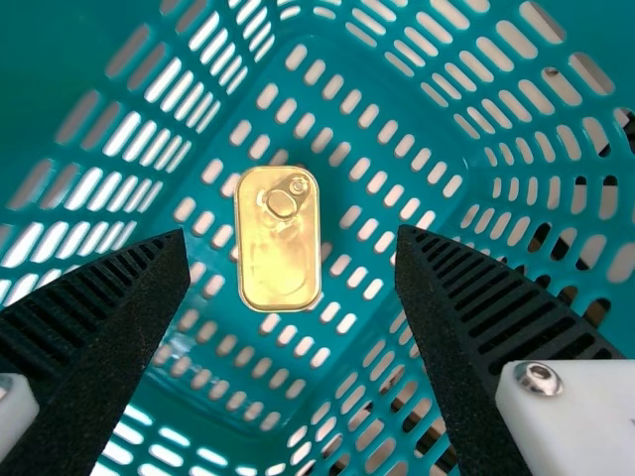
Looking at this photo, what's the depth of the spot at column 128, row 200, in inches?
~9.6in
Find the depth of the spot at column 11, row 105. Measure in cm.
~12.0cm
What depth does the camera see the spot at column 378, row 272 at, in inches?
~12.7in
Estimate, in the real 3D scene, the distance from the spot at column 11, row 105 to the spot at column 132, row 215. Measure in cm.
~14.9cm
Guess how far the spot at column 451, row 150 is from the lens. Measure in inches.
~12.2in
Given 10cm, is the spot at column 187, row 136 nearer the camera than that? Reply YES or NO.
NO
